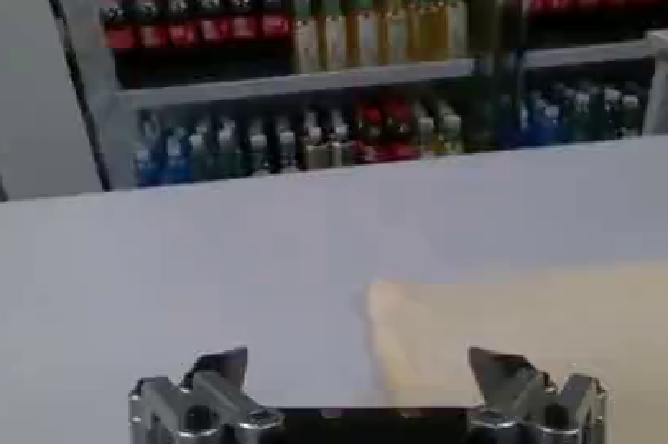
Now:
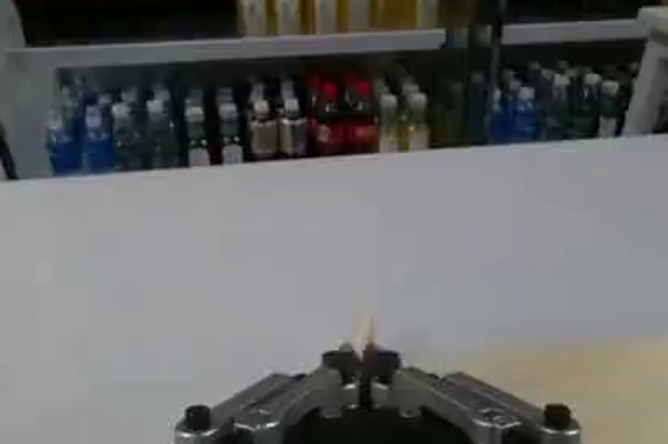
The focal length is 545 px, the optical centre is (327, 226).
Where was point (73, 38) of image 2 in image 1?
[158, 82]
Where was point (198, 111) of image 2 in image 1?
[261, 138]
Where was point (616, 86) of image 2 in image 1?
[635, 100]
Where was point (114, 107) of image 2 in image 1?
[191, 138]
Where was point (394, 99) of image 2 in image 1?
[431, 121]
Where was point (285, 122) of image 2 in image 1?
[336, 145]
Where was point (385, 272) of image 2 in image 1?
[421, 232]
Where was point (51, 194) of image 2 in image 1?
[189, 194]
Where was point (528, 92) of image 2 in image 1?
[554, 110]
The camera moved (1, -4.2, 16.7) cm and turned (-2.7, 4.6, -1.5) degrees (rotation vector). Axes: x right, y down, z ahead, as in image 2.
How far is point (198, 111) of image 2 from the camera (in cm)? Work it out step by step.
In image 1: (261, 138)
Lens distortion: small
Without the rotation = (261, 138) rotated by (2.7, -4.6, 1.5) degrees = (218, 108)
Disparity in x = 218 - 198 = 20 px
Pixels from centre = 218 - 327 = -109 px
Depth = (focal length × move right - pixels from centre × move ahead) / disparity = (545 × 1 - (-109) × 16.7) / 20 = (545 - (-1820.3)) / 20 = 2365.3 / 20 = 118.3 cm
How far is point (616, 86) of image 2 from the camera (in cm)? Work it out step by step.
In image 1: (635, 100)
Lens distortion: small
Without the rotation = (635, 100) rotated by (2.7, -4.6, 1.5) degrees = (586, 86)
Disparity in x = 586 - 616 = -30 px
Pixels from centre = 586 - 327 = 259 px
Depth = (focal length × move right - pixels from centre × move ahead) / disparity = (545 × 1 - 259 × 16.7) / (-30) = (545 - 4325.3) / (-30) = -3780.3 / (-30) = 126.0 cm
